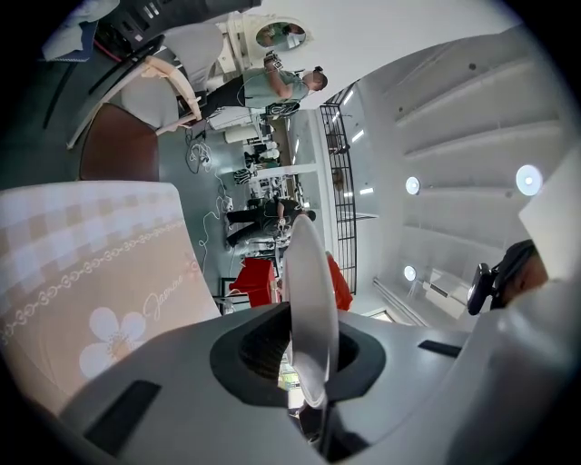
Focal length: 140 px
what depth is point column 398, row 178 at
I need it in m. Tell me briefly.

The depth of point column 398, row 178 is 4.40 m.

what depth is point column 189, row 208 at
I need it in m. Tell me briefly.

The depth of point column 189, row 208 is 1.23 m.

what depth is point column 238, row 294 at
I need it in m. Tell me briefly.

The depth of point column 238, row 294 is 1.34 m.

